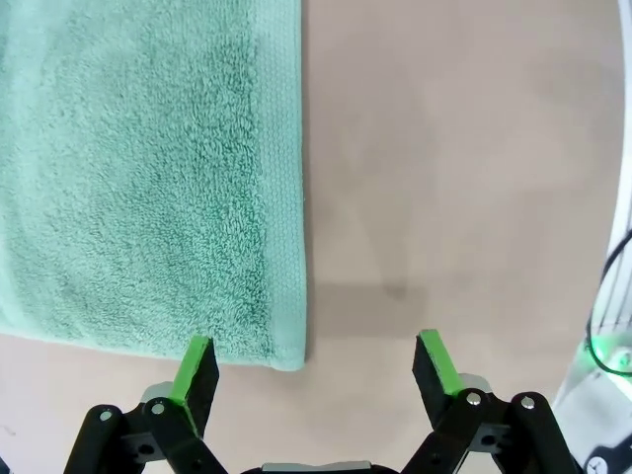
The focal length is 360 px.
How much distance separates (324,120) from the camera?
0.442ft

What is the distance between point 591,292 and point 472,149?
111 mm

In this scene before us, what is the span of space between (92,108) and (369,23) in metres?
0.13

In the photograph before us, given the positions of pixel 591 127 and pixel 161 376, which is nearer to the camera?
pixel 591 127

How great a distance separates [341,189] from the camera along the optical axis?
0.472 feet

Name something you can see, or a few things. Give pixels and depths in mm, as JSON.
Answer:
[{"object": "towel", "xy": [149, 177], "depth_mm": 145}]

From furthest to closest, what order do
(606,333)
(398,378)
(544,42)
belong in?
(606,333) → (398,378) → (544,42)

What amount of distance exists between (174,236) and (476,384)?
0.445ft

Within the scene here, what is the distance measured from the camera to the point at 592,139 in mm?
129

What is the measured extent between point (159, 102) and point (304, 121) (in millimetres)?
63

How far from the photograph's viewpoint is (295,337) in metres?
0.17

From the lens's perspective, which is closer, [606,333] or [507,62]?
[507,62]

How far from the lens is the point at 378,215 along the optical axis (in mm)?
147

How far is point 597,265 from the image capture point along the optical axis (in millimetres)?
149

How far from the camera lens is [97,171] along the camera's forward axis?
14.4 cm

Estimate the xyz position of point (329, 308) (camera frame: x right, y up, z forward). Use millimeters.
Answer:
(6, -30, 163)

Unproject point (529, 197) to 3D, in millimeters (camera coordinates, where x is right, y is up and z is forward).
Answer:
(96, 21, 140)

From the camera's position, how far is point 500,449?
8.8cm
